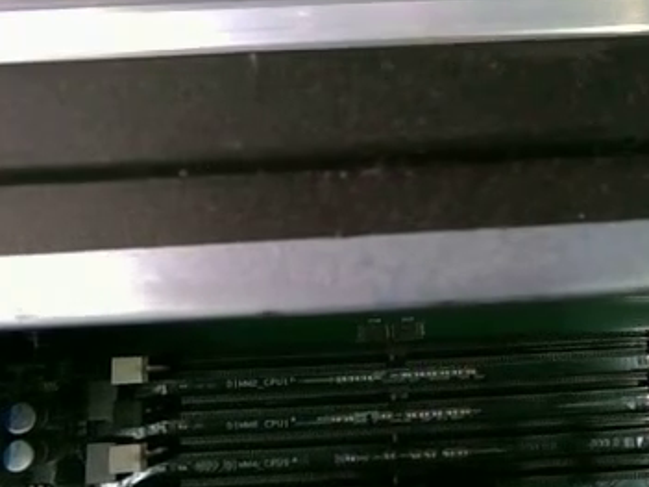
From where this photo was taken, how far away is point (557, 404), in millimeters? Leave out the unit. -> 188
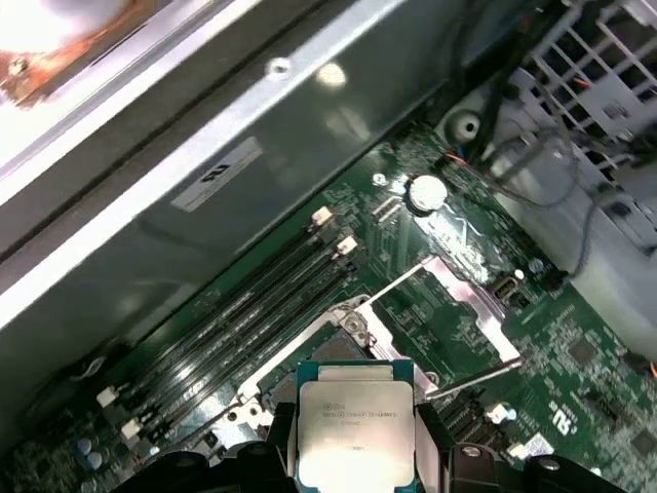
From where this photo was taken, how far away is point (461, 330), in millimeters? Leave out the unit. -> 225
